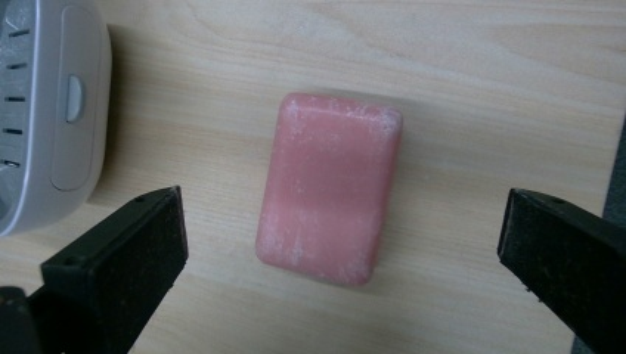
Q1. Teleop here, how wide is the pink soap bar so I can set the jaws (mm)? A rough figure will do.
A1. 49 millimeters

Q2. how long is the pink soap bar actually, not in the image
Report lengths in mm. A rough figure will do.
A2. 75 millimeters

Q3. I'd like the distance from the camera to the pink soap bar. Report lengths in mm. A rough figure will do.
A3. 132 millimeters

